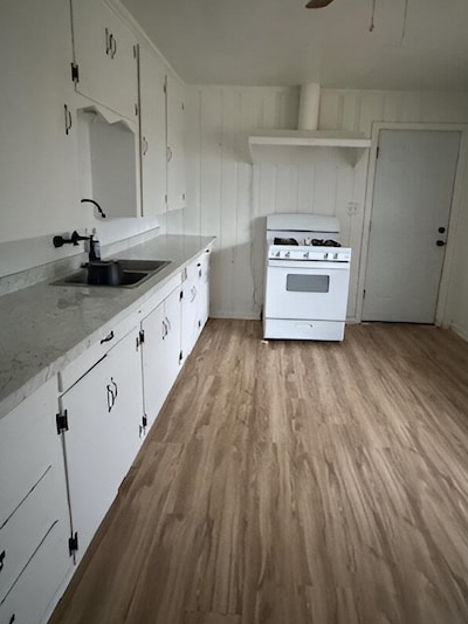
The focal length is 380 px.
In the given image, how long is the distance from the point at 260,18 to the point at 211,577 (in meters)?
2.83

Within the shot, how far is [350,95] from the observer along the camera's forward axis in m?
3.55

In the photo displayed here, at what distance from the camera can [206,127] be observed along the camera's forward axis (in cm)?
372

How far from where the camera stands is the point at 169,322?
7.89 feet

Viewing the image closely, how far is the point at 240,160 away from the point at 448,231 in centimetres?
230

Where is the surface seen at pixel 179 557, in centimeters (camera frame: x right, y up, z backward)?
(-20, -93, -155)

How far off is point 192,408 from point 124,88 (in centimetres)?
200

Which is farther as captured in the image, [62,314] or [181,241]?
[181,241]

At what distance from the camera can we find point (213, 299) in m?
4.26

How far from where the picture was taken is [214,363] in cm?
317

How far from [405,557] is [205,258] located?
2.73 meters

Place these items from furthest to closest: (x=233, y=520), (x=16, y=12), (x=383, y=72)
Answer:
(x=383, y=72)
(x=233, y=520)
(x=16, y=12)

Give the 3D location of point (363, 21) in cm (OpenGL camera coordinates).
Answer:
(78, 174, -212)

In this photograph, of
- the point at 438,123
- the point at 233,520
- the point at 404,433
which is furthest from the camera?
the point at 438,123

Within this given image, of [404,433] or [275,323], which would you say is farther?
[275,323]

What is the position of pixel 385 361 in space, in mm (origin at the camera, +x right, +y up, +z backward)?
(1322, -407, -3278)

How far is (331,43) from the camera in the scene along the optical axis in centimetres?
247

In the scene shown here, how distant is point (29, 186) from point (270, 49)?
216cm

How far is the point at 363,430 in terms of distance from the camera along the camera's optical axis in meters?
2.33

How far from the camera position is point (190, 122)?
373cm

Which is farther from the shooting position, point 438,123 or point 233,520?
point 438,123

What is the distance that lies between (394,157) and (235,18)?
2.22 meters

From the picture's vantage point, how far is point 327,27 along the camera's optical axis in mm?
2225
